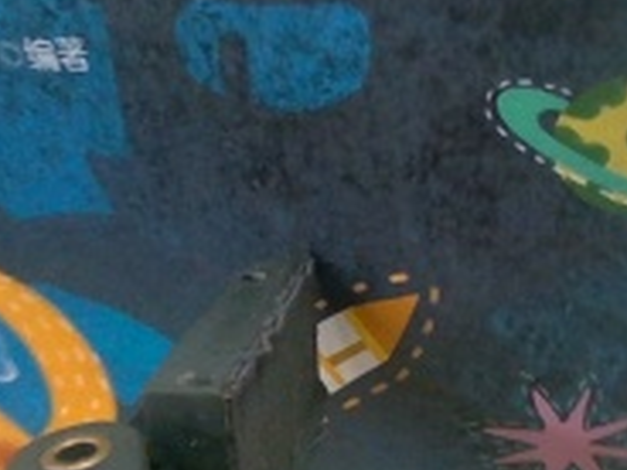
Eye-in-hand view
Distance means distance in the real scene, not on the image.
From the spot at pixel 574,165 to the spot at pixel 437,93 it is 2cm.
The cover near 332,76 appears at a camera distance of 9cm.
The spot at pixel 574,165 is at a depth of 8cm.
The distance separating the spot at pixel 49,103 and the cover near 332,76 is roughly 4cm.
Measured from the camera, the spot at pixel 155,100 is 10cm away.
